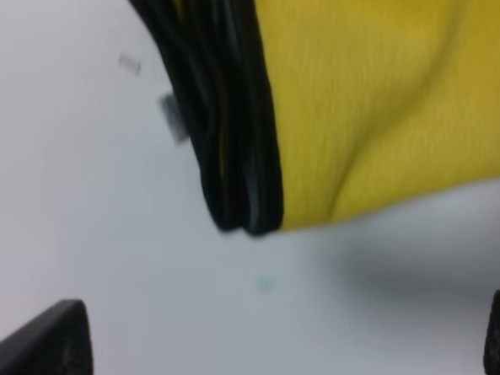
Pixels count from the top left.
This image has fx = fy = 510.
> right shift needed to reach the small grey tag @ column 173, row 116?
no
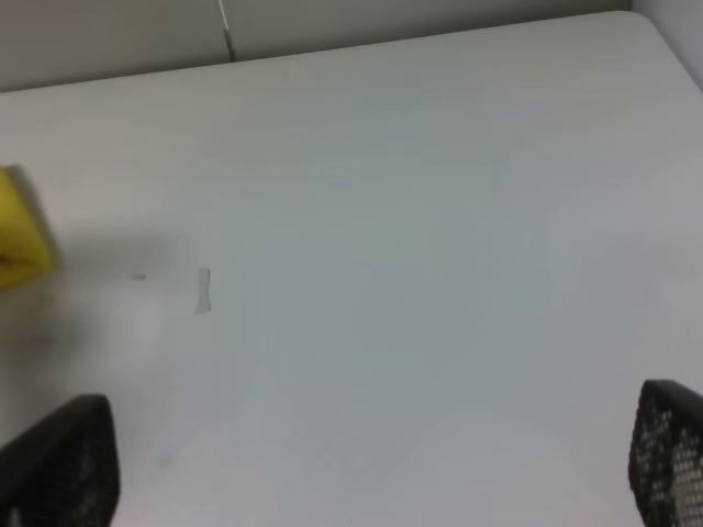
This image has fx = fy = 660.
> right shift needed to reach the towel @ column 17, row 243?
no
